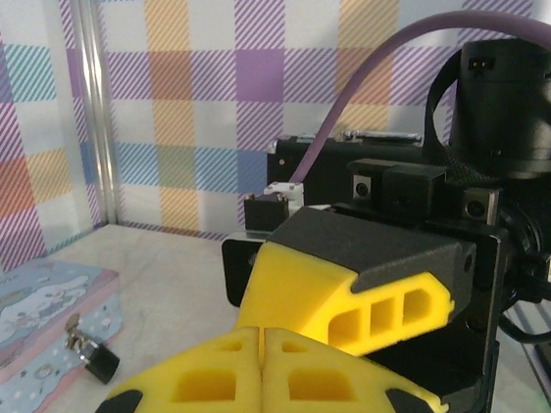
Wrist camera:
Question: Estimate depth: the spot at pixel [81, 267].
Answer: 45.4 centimeters

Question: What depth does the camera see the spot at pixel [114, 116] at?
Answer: 77.1 centimeters

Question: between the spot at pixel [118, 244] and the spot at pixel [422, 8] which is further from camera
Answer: The spot at pixel [118, 244]

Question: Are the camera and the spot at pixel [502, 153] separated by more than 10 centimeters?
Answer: Yes

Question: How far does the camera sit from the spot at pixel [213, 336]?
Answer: 45.5 centimeters

